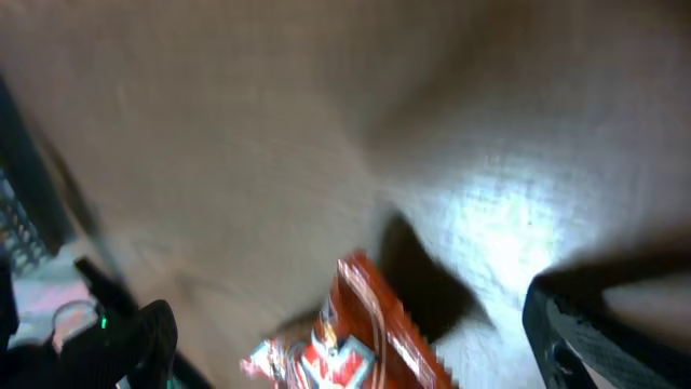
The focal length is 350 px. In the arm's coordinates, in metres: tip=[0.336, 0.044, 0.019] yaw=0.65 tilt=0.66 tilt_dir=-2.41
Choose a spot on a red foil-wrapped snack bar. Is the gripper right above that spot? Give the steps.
Red foil-wrapped snack bar: at (365, 350)
Where the gripper would land: (372, 290)
Offset right in the picture ≈ 0.004 m
Offset up in the picture ≈ -0.016 m
Picture right, in the arm's axes = (cos(yaw), sin(yaw)) = (cos(0.65), sin(0.65)) = (0.796, 0.605)
Picture up, in the arm's axes = (-sin(yaw), cos(yaw)) = (-0.605, 0.796)
Move = offset right * picture right + offset up * picture up = 0.004 * (0.796, 0.605) + (-0.016) * (-0.605, 0.796) = (0.013, -0.010) m
Goal = tip + move = (0.336, 0.044) + (0.013, -0.010) = (0.349, 0.034) m
Distance to move = sqrt(0.013^2 + (-0.010)^2) = 0.016 m
Lined up (within 0.02 m)? 0.016 < 0.02, so yes
